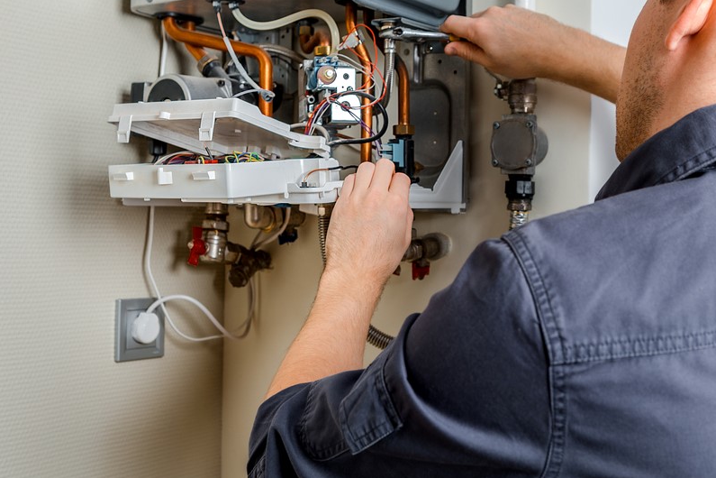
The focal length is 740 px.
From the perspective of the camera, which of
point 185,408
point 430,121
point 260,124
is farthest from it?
point 185,408

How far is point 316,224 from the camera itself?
1360 mm

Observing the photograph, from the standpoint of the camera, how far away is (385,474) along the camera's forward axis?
61cm

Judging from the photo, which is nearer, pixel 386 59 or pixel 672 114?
pixel 672 114

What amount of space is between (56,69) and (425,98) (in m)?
0.59

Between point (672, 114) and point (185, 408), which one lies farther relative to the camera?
point (185, 408)

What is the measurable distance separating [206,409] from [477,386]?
1.02m

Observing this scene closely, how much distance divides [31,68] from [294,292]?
584mm

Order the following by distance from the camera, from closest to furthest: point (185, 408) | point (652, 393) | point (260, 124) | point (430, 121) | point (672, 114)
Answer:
point (652, 393) < point (672, 114) < point (260, 124) < point (430, 121) < point (185, 408)

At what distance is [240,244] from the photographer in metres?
1.38

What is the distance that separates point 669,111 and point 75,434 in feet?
3.35

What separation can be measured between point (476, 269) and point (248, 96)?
758 mm

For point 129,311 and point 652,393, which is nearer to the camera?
point 652,393

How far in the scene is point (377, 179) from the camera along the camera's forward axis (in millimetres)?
940

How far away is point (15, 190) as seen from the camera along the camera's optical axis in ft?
3.66

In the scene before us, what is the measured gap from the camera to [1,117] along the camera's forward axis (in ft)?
3.60

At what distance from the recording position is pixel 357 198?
927 mm

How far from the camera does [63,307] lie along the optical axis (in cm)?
119

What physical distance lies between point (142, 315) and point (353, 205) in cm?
55

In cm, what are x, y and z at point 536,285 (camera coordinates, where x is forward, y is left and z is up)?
(53, -13, -3)

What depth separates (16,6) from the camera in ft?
3.65

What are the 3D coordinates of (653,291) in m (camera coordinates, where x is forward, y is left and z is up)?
(0.53, -0.21, -0.04)

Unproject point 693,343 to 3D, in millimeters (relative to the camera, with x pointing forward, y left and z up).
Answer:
(527, -241, -75)
